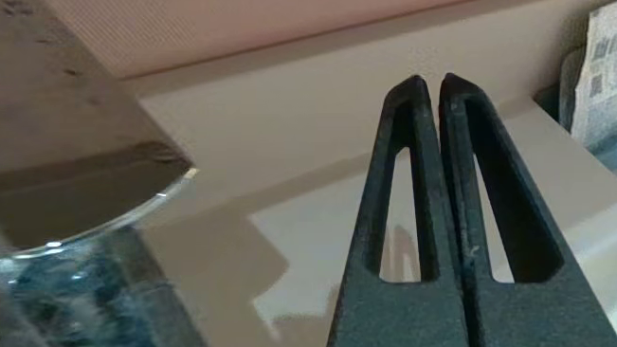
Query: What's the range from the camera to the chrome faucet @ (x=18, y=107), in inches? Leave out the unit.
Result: 4.9
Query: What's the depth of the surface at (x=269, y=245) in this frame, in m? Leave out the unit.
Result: 0.316
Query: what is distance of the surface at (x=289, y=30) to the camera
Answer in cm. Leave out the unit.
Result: 27.0
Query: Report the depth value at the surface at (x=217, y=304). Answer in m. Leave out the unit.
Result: 0.297
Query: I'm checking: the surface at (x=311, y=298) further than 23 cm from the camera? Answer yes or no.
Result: yes
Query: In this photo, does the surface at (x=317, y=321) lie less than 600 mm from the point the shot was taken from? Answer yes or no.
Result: yes
